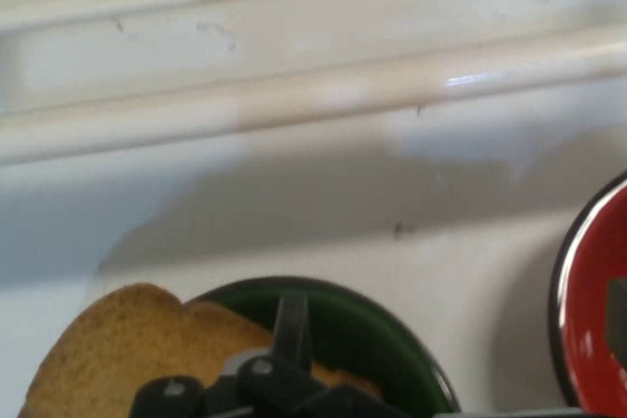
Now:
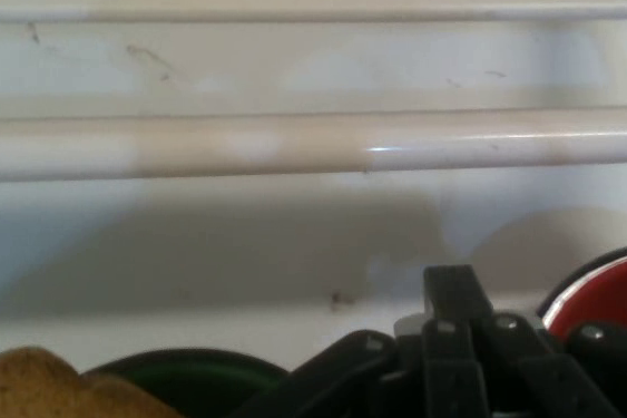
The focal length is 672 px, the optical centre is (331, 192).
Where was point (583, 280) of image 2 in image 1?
[618, 188]
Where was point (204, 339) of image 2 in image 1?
[287, 272]
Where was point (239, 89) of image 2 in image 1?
[298, 49]
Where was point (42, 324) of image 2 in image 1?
[155, 271]
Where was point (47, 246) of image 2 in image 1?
[151, 206]
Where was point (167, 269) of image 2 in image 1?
[250, 216]
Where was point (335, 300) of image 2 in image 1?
[398, 230]
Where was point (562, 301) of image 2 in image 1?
[599, 209]
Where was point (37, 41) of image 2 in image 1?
[121, 31]
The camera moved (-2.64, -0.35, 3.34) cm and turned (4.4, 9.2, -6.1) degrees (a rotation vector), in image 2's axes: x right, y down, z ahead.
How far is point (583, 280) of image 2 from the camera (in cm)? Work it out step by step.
In image 1: (618, 188)
Lens distortion: small
Corrected for the turn = (618, 188) rotated by (-4.4, -9.2, 6.1) degrees = (495, 262)
Parallax in x = 495 - 583 = -88 px
Pixels from centre = 495 - 331 = 164 px
Depth = (focal length × move right - pixels from centre × move ahead) / parallax = (672 × (-2.64) - 164 × 3.34) / (-88) = (-1774.08 - 547.76) / (-88) = -2321.84 / (-88) = 26.4 cm
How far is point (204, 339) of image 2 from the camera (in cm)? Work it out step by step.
In image 1: (287, 272)
Lens distortion: small
Corrected for the turn = (287, 272) rotated by (-4.4, -9.2, 6.1) degrees = (164, 316)
Parallax in x = 164 - 204 = -40 px
Pixels from centre = 164 - 331 = -167 px
Depth = (focal length × move right - pixels from centre × move ahead) / parallax = (672 × (-2.64) - (-167) × 3.34) / (-40) = (-1774.08 - (-557.78)) / (-40) = -1216.3 / (-40) = 30.4 cm
